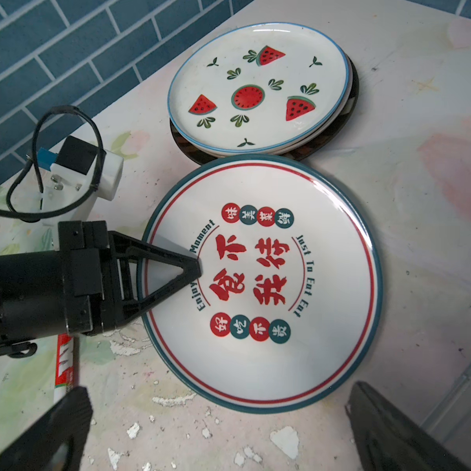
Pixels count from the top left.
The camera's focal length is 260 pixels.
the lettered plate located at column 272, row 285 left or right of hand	right
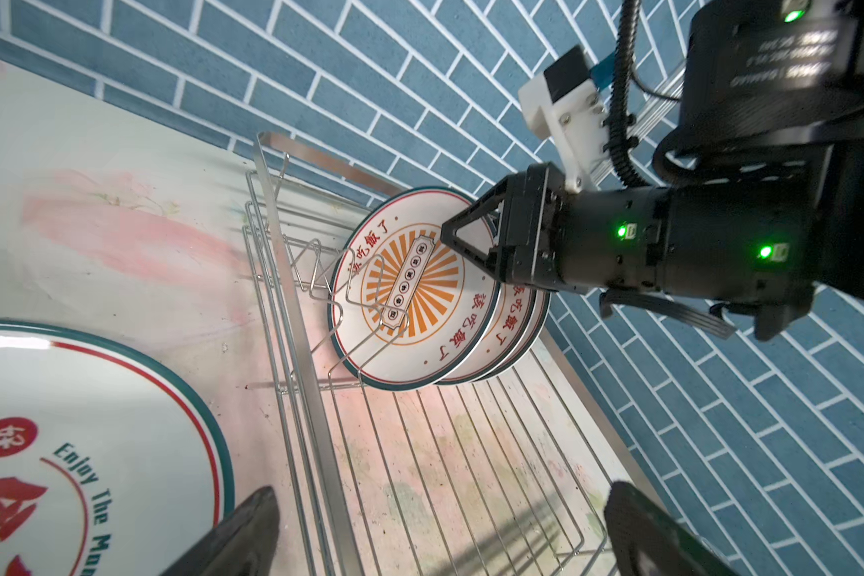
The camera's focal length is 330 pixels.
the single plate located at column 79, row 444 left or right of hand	left
